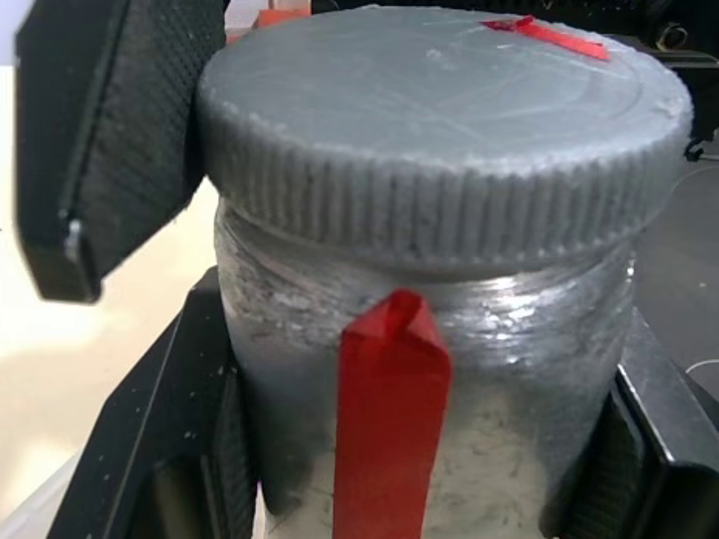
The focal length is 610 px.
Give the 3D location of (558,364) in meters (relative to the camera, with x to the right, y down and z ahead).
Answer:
(0.019, 0.009, 0.058)

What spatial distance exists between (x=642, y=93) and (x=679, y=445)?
0.035m

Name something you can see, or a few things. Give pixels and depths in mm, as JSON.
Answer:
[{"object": "jar", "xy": [419, 436], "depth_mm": 59}]

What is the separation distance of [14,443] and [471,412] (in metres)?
0.264

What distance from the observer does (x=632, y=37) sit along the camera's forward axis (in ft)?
0.380

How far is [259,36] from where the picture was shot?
7.1cm

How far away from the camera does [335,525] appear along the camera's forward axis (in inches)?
2.62

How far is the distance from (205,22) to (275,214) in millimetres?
27

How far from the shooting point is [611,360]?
0.063 meters

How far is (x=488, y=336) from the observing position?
55 mm

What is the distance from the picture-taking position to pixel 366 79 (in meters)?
0.060

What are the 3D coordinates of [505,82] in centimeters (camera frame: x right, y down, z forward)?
(1.5, -1.9, 6.0)

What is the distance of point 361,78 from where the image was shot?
6.0cm

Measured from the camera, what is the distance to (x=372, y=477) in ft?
0.203

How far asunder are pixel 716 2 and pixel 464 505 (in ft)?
0.248
